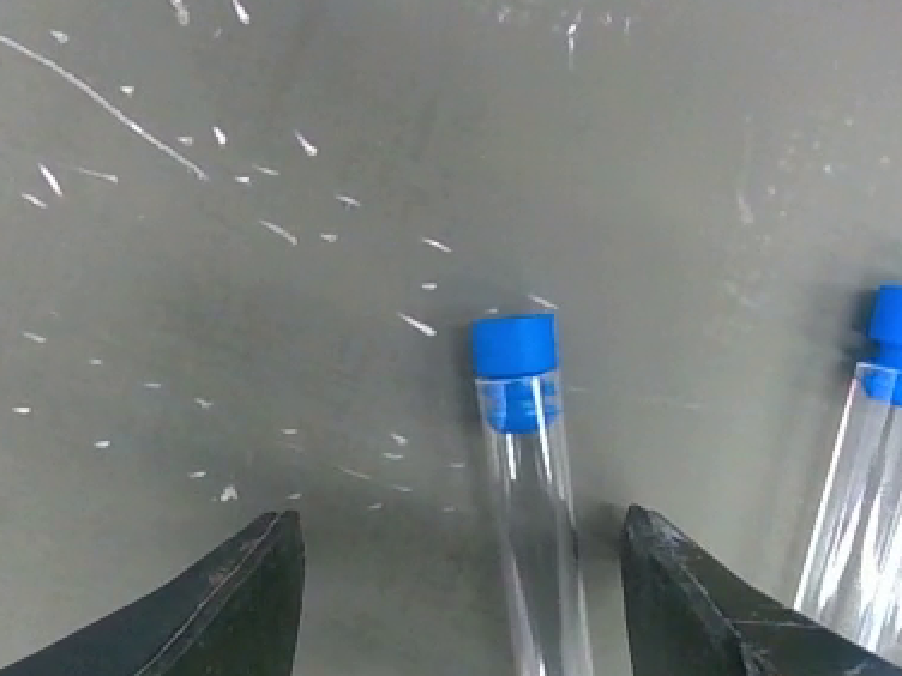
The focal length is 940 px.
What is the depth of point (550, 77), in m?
0.143
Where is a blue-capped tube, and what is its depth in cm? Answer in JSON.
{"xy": [512, 348], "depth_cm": 14.2}
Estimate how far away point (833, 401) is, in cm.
14.8
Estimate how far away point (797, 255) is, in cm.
14.6
